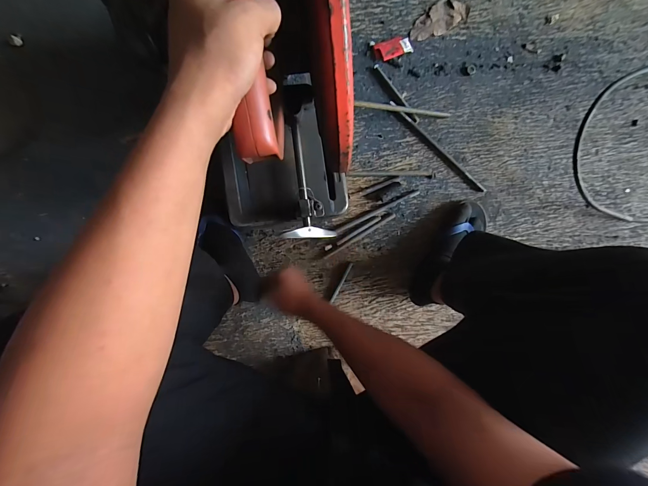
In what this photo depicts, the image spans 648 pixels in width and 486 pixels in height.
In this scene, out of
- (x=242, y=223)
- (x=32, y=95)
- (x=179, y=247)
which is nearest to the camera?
(x=179, y=247)

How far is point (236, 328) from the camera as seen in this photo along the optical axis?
0.68m

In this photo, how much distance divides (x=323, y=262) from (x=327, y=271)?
24 millimetres

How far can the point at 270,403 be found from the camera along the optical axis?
384 mm

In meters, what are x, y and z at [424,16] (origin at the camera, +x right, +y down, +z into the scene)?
(0.230, -0.520, 0.667)

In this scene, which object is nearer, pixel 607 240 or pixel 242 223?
pixel 242 223

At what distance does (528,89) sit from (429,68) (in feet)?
0.79

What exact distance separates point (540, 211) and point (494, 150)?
0.18 metres

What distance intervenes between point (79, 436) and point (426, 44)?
84.5cm

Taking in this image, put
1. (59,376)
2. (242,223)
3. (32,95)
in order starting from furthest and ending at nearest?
1. (32,95)
2. (242,223)
3. (59,376)

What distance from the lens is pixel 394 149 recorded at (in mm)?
677

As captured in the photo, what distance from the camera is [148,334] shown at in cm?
17.2

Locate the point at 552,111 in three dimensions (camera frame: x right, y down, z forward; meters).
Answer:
(0.538, -0.311, 0.685)

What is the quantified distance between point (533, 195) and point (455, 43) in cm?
39.8

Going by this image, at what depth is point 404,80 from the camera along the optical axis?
67.5cm

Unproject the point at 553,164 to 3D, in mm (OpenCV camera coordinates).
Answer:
(541, -185, 685)

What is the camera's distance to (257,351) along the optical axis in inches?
27.13

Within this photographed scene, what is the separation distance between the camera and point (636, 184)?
0.69 m

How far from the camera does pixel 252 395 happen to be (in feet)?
1.25

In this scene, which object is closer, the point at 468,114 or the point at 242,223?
the point at 242,223

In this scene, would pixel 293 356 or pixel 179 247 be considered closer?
pixel 179 247

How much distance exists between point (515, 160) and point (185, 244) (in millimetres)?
755

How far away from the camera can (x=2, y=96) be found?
0.65 m
